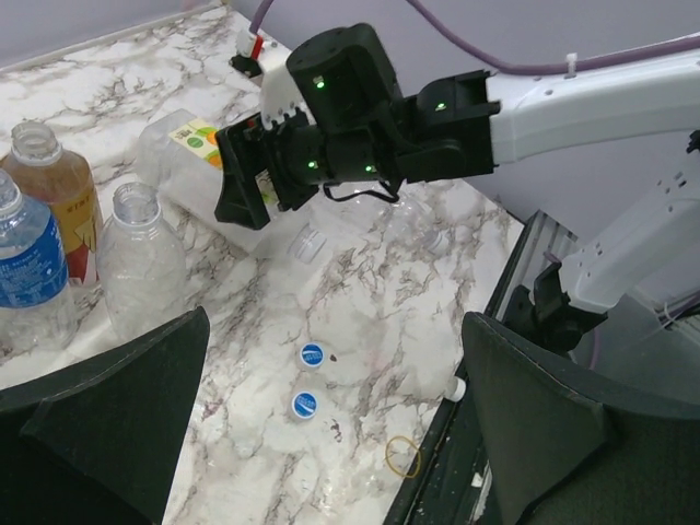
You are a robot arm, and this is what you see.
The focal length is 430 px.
fingertips to the small plain bottle seen at (x=142, y=270) along approach axis - 12 cm
the small plain bottle seen at (x=142, y=270) offset from gripper (L/R) - left: 15 cm
the white cap seen at (x=455, y=388) left or right of hand - right
fingertip approach offset of the white cap seen at (x=455, y=388) - 15 cm
